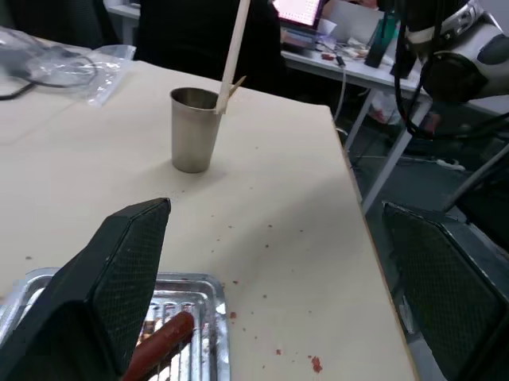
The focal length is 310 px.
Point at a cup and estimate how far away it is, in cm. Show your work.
Location: (195, 119)
Edge pixels: (195, 88), (197, 172)
Size in the image = √((197 - 195)² + (172 - 88)²) = 84 px
Actual size ≈ 10.1 cm
Depth = focal length × actual size / size in the image = 310 × 10.1 / 84 = 37.3 cm
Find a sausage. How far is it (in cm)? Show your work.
Location: (151, 352)
Edge pixels: (148, 337), (165, 356)
Size in the image = √((165 - 148)² + (356 - 337)²) = 25 px
Actual size ≈ 1.6 cm
Depth = focal length × actual size / size in the image = 310 × 1.6 / 25 = 19.8 cm
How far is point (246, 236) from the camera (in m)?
0.31
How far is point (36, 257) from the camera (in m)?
0.24
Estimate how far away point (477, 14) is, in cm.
29.5
